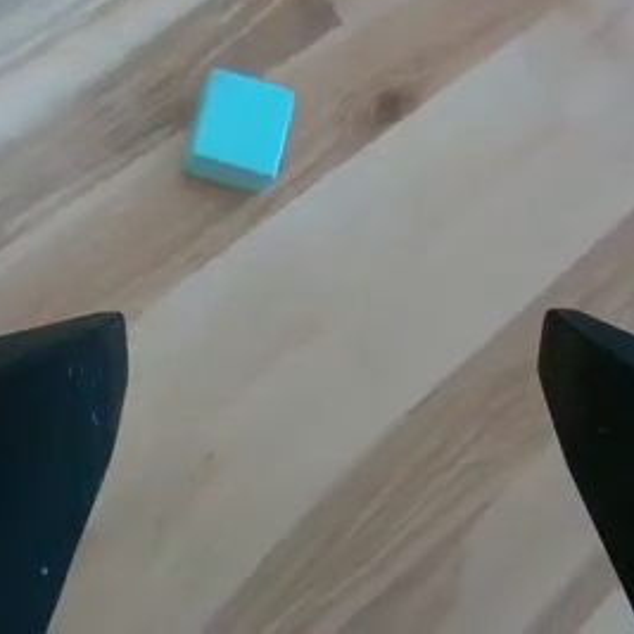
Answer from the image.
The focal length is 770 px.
From the image, the width of the teal cube at pixel (241, 129) is estimated at 0.032m.
Seen from the camera, the teal cube at pixel (241, 129) lies at a depth of 0.251m.
